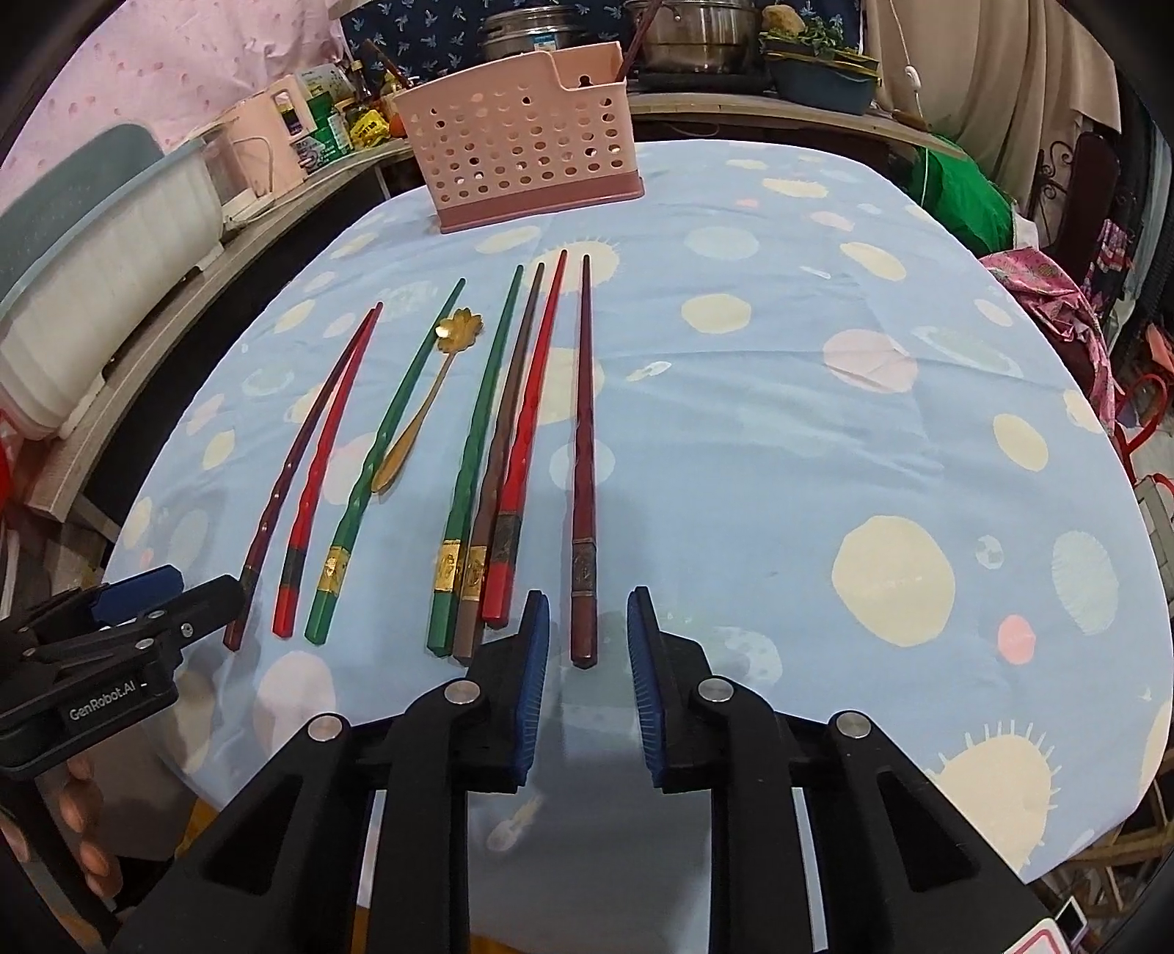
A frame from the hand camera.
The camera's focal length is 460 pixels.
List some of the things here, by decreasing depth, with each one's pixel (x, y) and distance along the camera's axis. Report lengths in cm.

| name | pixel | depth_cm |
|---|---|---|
| pink plastic basket | [536, 131] | 27.1 |
| gold spoon | [458, 332] | 22.6 |
| red chopstick | [255, 556] | 17.1 |
| red chopstick | [293, 566] | 16.2 |
| green chopstick | [451, 553] | 15.1 |
| red chopstick | [497, 594] | 14.0 |
| red chopstick | [583, 618] | 13.4 |

